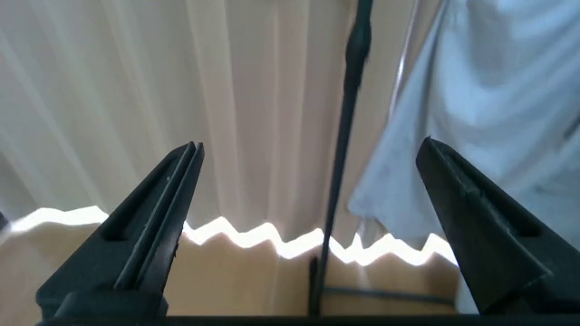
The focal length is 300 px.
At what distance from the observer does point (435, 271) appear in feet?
3.38

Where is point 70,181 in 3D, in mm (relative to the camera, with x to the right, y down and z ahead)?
(-785, 66, 1095)

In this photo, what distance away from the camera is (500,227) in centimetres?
10.1

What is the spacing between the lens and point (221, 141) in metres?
0.89

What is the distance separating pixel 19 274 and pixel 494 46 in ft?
4.93

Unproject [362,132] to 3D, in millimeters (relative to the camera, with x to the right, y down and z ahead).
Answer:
(208, -83, 796)

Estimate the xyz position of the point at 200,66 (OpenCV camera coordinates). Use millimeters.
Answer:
(-214, -250, 767)

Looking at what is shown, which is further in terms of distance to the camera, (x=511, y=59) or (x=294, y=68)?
(x=294, y=68)

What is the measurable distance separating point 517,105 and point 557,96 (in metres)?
0.05

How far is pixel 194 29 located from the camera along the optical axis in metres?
0.71

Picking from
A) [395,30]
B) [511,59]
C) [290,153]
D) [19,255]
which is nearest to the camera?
[511,59]

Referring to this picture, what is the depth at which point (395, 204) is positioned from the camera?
79.6cm

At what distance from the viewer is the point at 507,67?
443mm

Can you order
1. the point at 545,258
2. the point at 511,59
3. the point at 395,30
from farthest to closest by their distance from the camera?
the point at 395,30
the point at 511,59
the point at 545,258

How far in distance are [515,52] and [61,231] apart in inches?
59.62

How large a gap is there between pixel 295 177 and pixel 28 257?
105.6cm

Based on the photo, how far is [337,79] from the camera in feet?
2.46

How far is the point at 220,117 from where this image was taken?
0.82 meters

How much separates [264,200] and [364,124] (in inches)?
17.48

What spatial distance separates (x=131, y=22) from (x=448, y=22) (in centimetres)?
64.9

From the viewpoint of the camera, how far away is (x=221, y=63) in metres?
0.71

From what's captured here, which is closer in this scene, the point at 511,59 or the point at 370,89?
the point at 511,59

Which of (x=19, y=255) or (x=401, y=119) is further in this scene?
(x=19, y=255)
